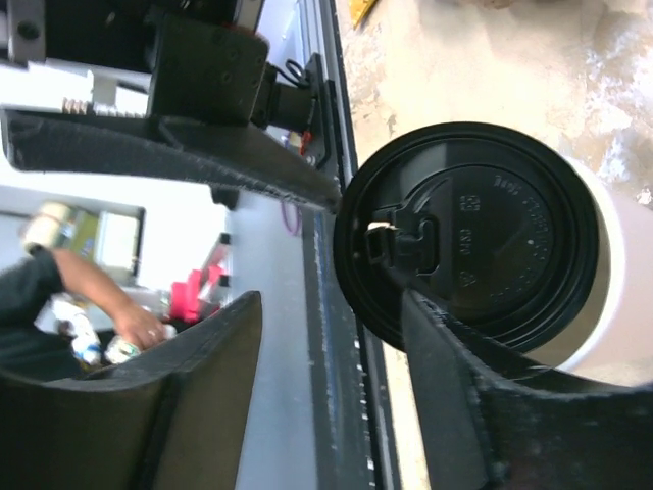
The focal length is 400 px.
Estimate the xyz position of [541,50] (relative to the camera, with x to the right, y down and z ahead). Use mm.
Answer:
(140, -135, 268)

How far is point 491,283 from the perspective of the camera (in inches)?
5.96

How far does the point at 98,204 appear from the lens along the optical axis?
7.422 ft

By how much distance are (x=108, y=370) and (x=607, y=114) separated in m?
0.266

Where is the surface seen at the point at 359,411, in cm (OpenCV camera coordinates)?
(2.5, 16.1, 40.0)

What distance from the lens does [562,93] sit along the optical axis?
250 millimetres

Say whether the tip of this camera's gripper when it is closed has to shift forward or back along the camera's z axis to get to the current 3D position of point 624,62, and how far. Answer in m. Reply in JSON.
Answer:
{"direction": "forward", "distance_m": 0.069}

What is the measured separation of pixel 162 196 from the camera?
8.006 feet

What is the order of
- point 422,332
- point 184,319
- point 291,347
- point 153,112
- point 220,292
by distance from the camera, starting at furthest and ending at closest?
point 184,319 → point 220,292 → point 291,347 → point 153,112 → point 422,332

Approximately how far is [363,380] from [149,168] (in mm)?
320

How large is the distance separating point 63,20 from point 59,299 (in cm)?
107.4

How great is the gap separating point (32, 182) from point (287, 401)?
92.97 inches

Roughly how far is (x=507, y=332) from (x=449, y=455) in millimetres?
73

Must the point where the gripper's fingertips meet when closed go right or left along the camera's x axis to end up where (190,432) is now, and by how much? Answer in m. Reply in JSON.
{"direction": "left", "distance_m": 0.026}

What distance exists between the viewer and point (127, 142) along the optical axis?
0.146m

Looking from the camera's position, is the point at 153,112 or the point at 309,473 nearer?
the point at 153,112

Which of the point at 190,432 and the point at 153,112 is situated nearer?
the point at 190,432

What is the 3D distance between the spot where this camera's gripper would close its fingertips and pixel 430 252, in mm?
43

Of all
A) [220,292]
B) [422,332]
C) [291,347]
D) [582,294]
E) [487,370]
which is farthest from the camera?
[220,292]

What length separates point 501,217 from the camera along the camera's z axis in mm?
147

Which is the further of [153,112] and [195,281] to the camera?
[195,281]

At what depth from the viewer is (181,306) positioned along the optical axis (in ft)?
3.655

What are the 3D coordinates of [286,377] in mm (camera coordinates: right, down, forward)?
(-69, 179, 571)

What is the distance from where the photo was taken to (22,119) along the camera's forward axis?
0.130 m

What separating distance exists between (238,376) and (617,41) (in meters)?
0.266

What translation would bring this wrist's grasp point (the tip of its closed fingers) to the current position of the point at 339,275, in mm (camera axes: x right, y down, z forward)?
(3, -8, 14)

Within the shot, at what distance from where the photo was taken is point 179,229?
240.5 cm
